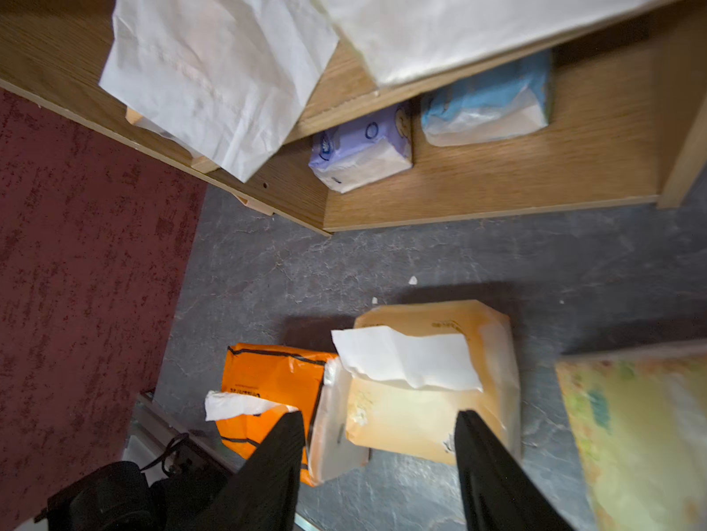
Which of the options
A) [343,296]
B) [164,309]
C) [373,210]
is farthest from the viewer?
[164,309]

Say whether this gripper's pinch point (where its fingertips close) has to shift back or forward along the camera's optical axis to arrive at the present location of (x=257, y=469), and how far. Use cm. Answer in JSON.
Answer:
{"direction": "back", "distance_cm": 2.3}

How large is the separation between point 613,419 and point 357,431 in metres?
0.168

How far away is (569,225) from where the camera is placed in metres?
0.218

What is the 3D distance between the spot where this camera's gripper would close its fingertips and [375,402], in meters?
0.140

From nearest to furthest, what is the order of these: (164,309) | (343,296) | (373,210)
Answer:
1. (373,210)
2. (343,296)
3. (164,309)

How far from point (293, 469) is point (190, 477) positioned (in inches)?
16.09

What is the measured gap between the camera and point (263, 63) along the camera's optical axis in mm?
155

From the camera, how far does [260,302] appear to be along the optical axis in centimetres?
44.4

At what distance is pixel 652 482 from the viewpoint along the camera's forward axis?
12.9 centimetres

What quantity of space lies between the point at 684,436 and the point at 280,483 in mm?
177

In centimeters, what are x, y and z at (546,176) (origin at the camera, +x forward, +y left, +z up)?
(21.7, -14.9, 6.4)

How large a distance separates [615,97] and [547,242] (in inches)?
4.15

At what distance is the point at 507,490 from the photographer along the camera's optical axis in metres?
0.063

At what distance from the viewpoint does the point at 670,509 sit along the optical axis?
0.404ft

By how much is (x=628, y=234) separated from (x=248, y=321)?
0.444 meters

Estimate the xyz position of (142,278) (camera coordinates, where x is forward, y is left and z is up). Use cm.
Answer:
(62.9, 42.0, -2.3)

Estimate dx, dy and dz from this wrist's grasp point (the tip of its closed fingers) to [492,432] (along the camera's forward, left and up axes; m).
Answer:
(-0.014, -0.032, 0.005)

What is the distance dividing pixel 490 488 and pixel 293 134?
17.2cm

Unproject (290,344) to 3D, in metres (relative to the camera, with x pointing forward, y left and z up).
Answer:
(0.385, 0.077, -0.093)

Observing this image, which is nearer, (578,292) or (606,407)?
(606,407)

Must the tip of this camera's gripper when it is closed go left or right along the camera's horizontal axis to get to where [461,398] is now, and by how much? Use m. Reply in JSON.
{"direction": "right", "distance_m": 0.064}

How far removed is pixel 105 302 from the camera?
0.586 metres

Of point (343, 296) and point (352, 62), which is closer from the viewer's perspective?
point (352, 62)

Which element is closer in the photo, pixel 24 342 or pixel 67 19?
pixel 67 19

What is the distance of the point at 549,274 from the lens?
22.0 cm

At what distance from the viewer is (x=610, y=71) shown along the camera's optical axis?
20.3 centimetres
